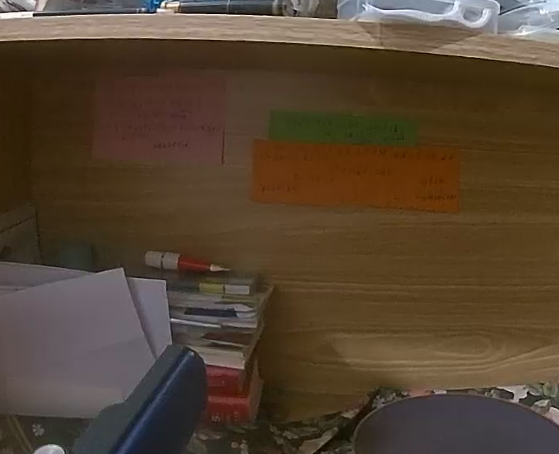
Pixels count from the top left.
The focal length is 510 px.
Tell me if the point at x=109, y=169 is nearer to the camera than 14 inches. -> No.
From where this photo was taken, how far away is the point at x=248, y=136? Reply in plain English. -> Estimated at 19.5 inches.
Distance, the point at x=445, y=290 to the point at x=239, y=268? Reply in plain English. -> Estimated: 8.5 inches.
Give me the range from the camera to the point at x=239, y=268. Reply in plain English. -> Depth: 20.6 inches.
